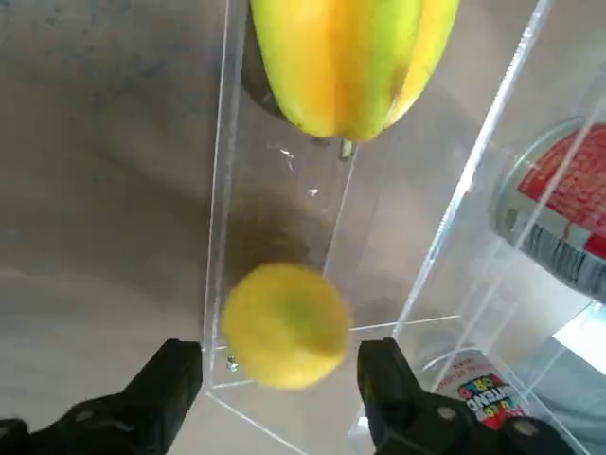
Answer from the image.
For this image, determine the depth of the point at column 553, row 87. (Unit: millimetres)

219mm

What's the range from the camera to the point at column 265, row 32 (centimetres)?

11.0cm

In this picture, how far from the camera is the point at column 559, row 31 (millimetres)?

199mm

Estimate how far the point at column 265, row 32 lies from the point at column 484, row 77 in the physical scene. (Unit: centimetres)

14.3cm

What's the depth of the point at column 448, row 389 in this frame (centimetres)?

17.3cm

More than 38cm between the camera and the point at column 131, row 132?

no

